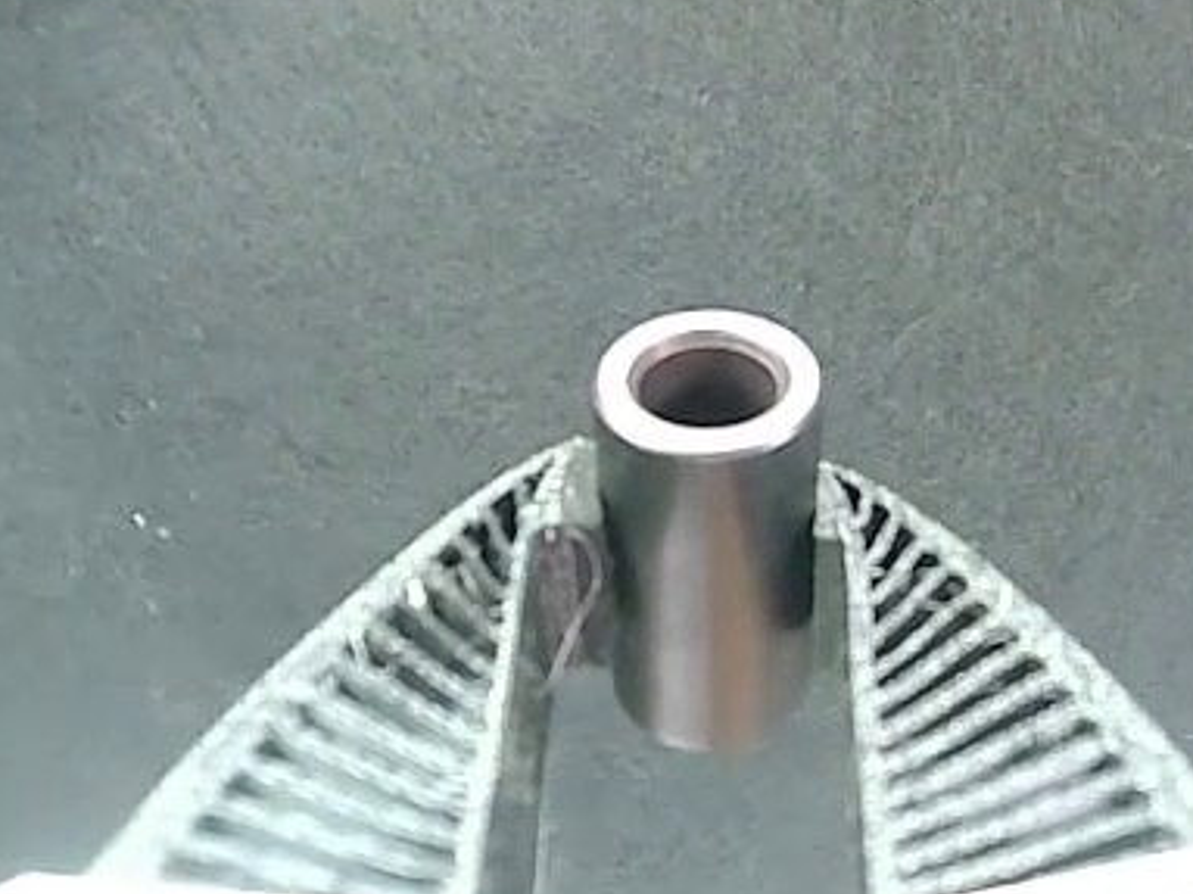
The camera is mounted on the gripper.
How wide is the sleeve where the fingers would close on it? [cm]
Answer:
My estimate is 1.8 cm.
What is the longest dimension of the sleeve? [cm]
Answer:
I'd put the sleeve at 4.1 cm.
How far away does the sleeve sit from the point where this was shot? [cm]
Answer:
Roughly 12.1 cm.
